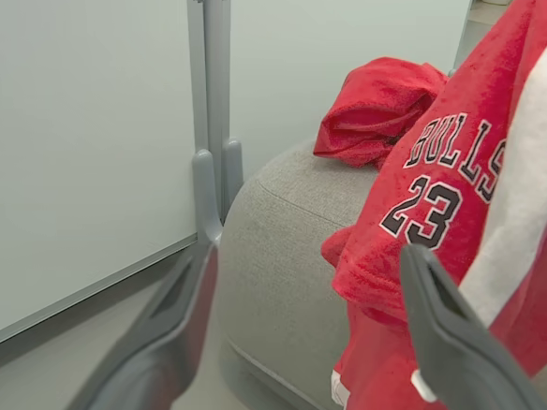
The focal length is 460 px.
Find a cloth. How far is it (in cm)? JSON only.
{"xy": [393, 87], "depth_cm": 42.8}
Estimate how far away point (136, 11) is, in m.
0.591
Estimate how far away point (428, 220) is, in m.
0.191
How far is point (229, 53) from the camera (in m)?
0.742
